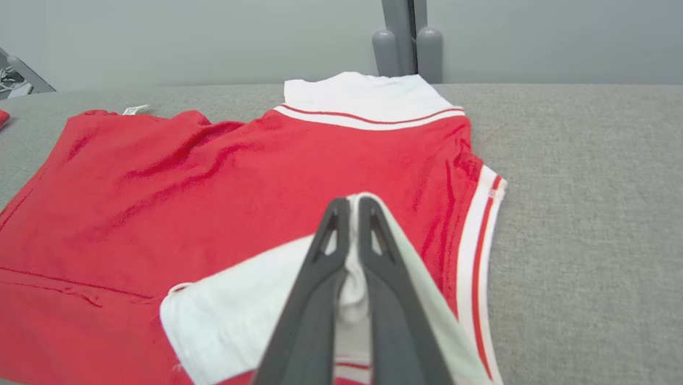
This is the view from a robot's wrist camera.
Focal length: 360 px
Measure the spot at pixel column 234, row 205 to the spot at pixel column 14, row 50, straight line.
[1] 1912mm
[2] 1014mm
Answer:
2
Measure the spot at pixel column 65, row 368 to the spot at pixel column 579, row 326, straight line.
[1] 293mm
[2] 546mm
Answer:
1
Measure the spot at pixel column 264, row 153 to the spot at pixel column 658, row 150, straight line.
[1] 274mm
[2] 152mm
[3] 84mm
[4] 47mm
Answer:
1
